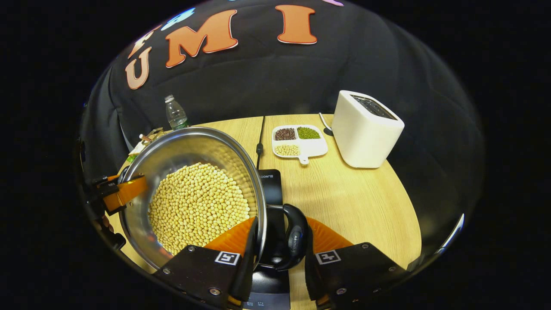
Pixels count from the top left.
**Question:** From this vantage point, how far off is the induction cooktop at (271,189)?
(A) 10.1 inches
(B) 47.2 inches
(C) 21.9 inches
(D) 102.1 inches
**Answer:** A

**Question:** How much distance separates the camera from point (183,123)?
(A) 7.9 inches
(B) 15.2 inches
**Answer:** B

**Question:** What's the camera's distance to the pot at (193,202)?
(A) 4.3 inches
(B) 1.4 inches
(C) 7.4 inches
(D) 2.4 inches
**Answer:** C

